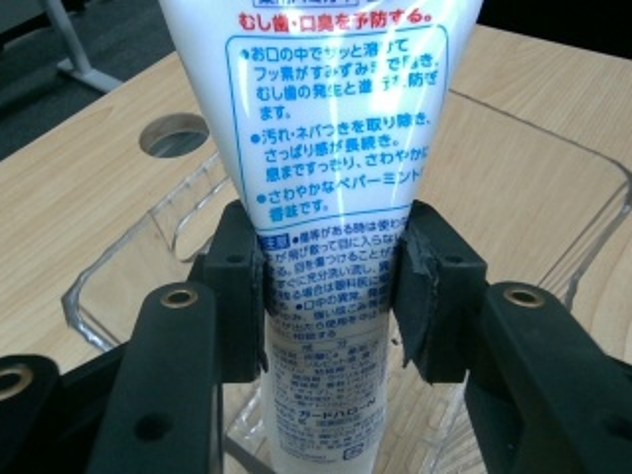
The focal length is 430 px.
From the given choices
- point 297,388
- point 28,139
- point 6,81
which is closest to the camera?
point 297,388

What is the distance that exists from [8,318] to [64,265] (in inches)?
1.44

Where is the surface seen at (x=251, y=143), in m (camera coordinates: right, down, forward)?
(-0.012, -0.017, 0.079)

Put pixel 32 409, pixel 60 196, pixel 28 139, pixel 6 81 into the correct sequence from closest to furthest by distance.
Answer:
pixel 32 409
pixel 60 196
pixel 28 139
pixel 6 81

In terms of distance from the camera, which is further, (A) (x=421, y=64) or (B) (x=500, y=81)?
(B) (x=500, y=81)

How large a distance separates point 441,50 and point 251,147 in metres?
0.038

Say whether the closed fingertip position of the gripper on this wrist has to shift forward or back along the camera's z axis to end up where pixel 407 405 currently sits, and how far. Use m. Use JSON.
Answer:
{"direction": "forward", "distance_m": 0.065}

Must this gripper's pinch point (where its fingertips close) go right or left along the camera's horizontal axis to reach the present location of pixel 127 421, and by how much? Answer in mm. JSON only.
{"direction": "left", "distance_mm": 27}

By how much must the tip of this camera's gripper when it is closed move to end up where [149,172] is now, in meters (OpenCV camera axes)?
(-0.112, -0.043, 0.158)

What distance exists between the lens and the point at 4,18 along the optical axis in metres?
1.266

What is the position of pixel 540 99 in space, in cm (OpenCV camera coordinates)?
(15.6, -9.6, 30.7)

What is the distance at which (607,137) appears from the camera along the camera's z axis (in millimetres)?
281

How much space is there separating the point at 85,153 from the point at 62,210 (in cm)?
5.2

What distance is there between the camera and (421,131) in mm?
83

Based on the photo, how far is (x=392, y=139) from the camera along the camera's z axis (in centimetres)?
8.2

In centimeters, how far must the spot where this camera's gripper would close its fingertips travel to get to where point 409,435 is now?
10.1

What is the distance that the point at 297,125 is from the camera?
0.078 m

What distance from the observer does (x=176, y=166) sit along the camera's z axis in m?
0.273

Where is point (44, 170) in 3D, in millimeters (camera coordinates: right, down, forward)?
(-180, -44, 273)

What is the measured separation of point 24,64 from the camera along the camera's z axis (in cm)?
161.9

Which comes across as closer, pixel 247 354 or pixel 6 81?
pixel 247 354

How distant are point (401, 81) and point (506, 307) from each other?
0.044 m

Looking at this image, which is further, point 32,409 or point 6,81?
point 6,81

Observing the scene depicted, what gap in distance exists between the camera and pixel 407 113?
3.20 inches

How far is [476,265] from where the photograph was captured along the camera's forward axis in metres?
0.079

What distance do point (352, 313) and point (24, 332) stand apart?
0.188 meters

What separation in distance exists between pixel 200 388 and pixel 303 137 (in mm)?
47
